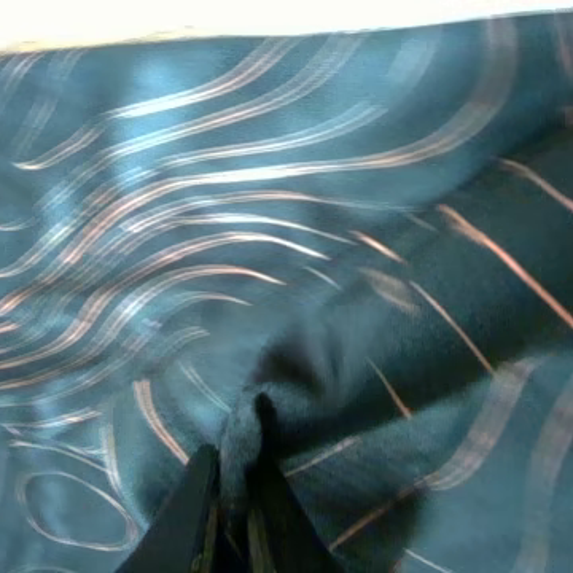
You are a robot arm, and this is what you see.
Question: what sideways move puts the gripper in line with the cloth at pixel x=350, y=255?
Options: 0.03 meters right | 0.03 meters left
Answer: 0.03 meters right

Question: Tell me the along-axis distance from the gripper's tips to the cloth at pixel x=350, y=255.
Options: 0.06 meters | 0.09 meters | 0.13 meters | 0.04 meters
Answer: 0.04 meters

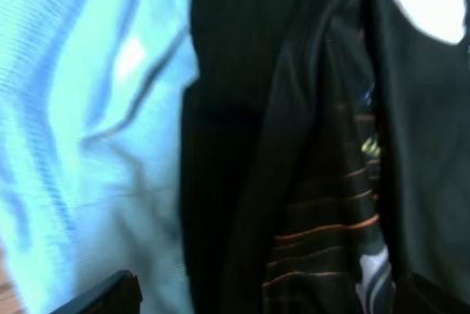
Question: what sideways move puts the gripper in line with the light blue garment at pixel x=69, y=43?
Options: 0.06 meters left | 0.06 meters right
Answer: 0.06 meters left

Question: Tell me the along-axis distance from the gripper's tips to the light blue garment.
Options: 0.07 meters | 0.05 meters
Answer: 0.05 meters

